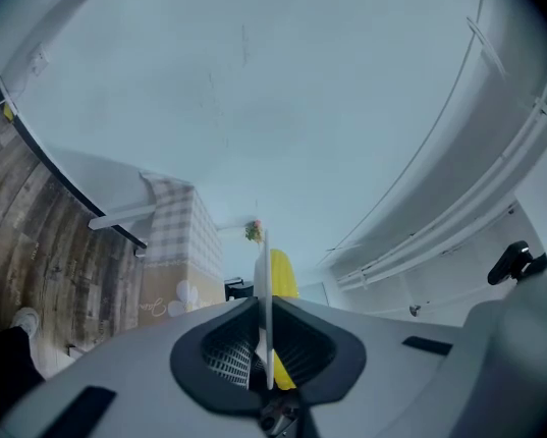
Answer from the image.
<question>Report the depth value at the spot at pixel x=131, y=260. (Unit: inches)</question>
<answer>The spot at pixel x=131, y=260 sits 36.8 inches from the camera.</answer>
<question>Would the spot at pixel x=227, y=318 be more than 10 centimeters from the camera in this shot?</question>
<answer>no</answer>
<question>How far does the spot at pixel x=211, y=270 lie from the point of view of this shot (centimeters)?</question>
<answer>In camera coordinates, the spot at pixel x=211, y=270 has a depth of 77.7 centimeters.</answer>
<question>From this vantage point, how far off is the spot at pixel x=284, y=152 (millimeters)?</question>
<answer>The spot at pixel x=284, y=152 is at a depth of 684 millimeters.</answer>
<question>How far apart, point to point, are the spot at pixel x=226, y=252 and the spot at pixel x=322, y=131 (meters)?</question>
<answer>The straight-line distance between the spot at pixel x=226, y=252 and the spot at pixel x=322, y=131 is 1.337 meters.</answer>
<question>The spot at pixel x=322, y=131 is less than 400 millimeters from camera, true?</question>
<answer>no</answer>
